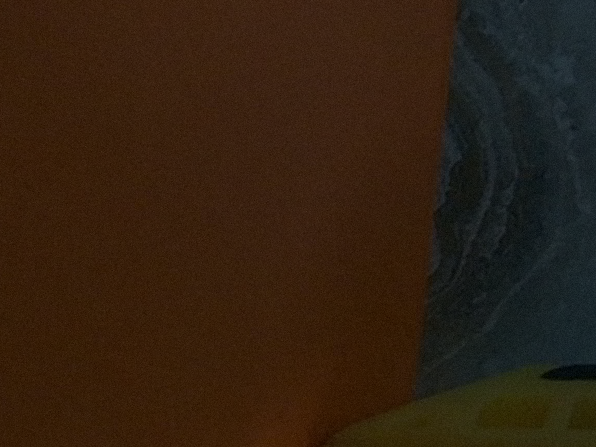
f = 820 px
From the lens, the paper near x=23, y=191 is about 0.08 metres away.
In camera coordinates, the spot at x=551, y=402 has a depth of 0.11 metres.
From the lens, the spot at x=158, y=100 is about 0.09 metres away.
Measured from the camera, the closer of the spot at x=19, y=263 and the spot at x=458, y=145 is the spot at x=19, y=263.
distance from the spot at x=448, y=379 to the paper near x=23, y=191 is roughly 0.08 metres
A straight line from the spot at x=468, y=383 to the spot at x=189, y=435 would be 0.05 metres long.
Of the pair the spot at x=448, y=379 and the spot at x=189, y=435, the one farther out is the spot at x=448, y=379.
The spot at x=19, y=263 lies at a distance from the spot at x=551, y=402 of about 0.07 metres.
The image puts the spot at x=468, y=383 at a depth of 0.13 metres.
